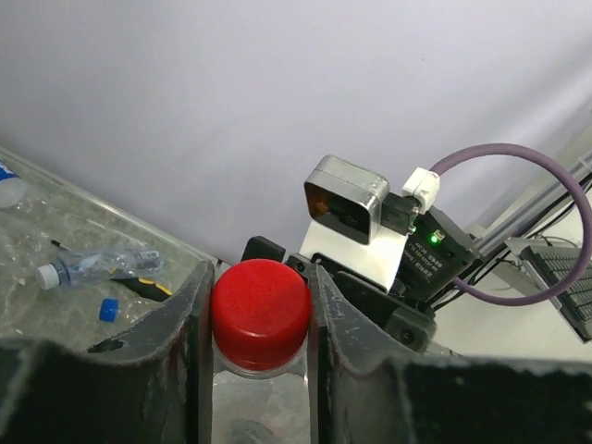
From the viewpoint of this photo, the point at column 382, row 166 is 656 mm away.
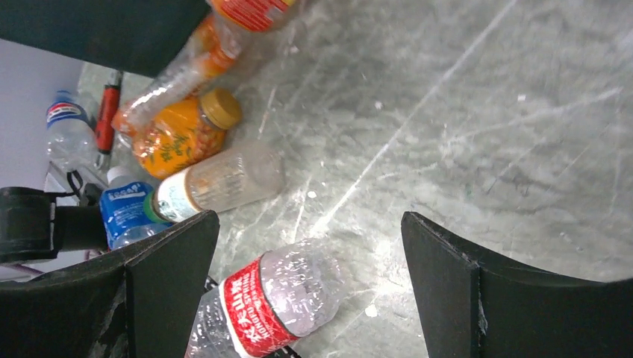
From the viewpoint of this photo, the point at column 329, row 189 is 277 mm away.
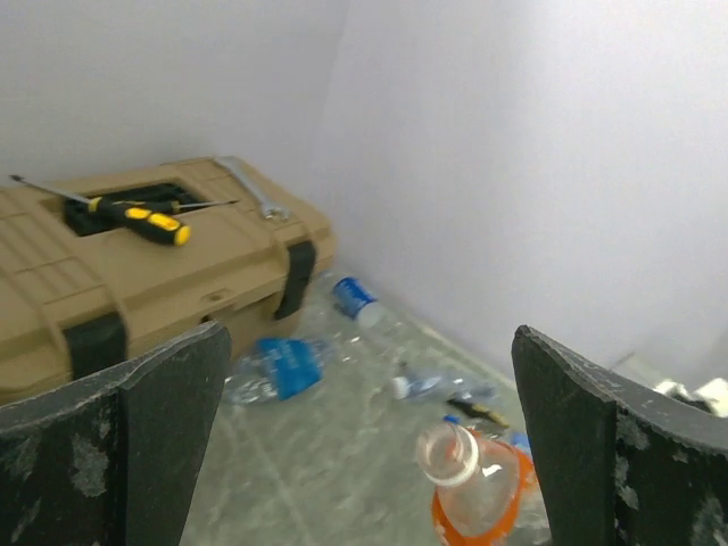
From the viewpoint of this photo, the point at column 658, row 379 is 306 mm away.
